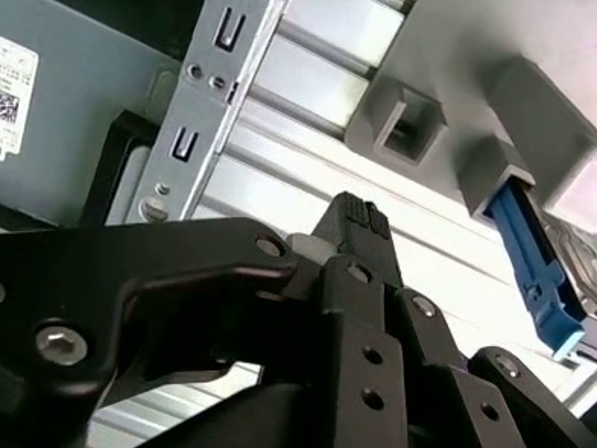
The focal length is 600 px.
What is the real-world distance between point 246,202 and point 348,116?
0.284ft

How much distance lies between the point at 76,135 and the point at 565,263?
203 mm

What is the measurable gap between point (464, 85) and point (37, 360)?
314 millimetres

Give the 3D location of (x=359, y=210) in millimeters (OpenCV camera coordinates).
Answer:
(16, -3, 158)

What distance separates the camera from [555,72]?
33.3 cm

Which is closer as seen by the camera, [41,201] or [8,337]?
[8,337]

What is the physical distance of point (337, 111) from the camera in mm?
360

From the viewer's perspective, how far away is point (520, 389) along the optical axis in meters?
0.109

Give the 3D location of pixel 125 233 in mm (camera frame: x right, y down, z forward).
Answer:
(-28, 2, 99)

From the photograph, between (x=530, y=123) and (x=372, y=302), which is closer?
(x=372, y=302)

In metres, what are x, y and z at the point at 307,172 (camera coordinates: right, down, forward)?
(0.006, -0.032, 0.380)

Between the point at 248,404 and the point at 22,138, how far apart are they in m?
0.162

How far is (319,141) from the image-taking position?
0.370 metres

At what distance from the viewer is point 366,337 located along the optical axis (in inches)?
3.85

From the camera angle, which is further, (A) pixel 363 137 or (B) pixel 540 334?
(A) pixel 363 137

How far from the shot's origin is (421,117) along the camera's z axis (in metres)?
0.338

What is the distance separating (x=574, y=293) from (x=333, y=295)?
0.168 meters

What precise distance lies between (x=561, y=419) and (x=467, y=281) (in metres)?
0.312

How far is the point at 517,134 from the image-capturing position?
28.7 cm

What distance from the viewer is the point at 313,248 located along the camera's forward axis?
0.137 meters

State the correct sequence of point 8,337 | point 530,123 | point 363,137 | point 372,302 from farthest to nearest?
point 363,137 → point 530,123 → point 372,302 → point 8,337

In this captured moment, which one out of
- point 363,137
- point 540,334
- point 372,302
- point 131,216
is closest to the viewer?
point 372,302

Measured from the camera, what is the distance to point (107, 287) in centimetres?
8.5
